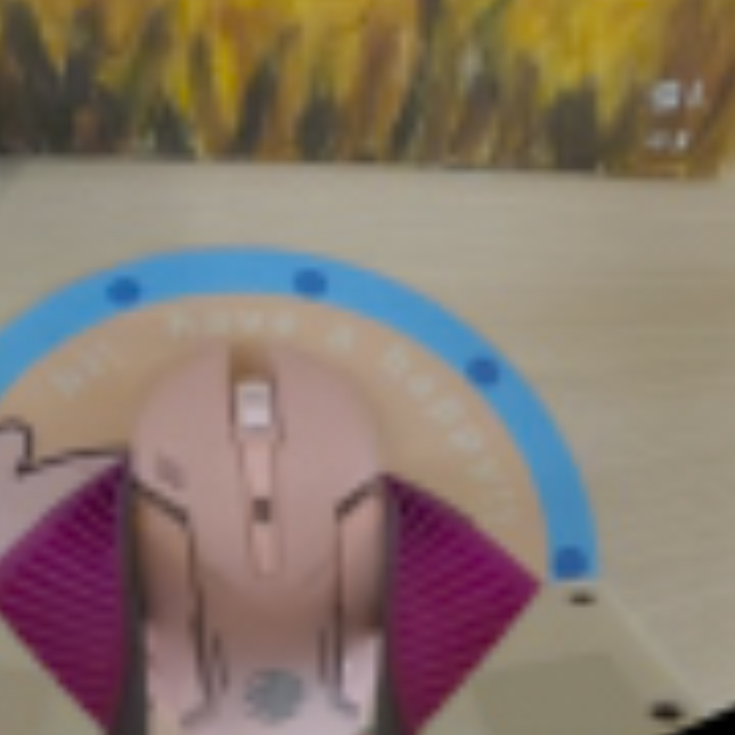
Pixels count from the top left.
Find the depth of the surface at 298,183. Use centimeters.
about 27.8 cm
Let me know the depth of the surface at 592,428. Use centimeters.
about 24.1 cm
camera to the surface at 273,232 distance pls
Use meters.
about 0.264 m
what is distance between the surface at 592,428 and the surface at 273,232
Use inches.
about 5.4 in
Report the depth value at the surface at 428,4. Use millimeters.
about 232 mm
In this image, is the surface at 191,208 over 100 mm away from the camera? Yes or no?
yes
